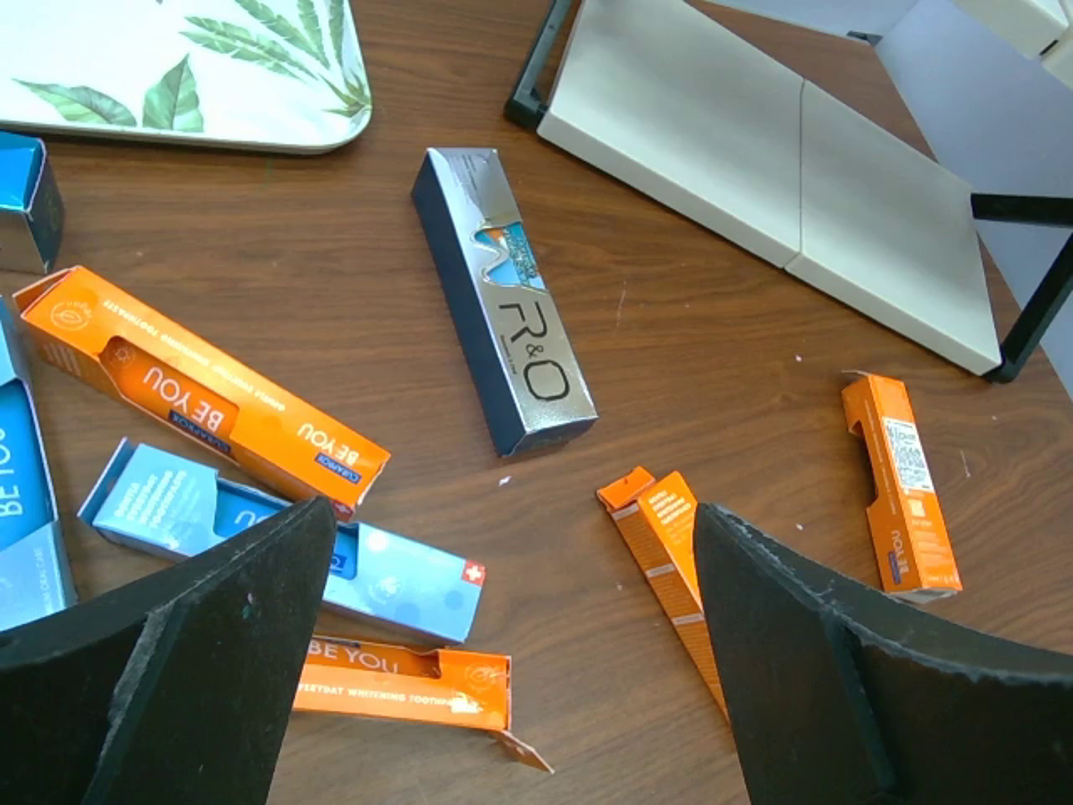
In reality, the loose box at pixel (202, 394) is 0.042 metres wide.
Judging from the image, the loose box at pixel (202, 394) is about 0.166 metres long.
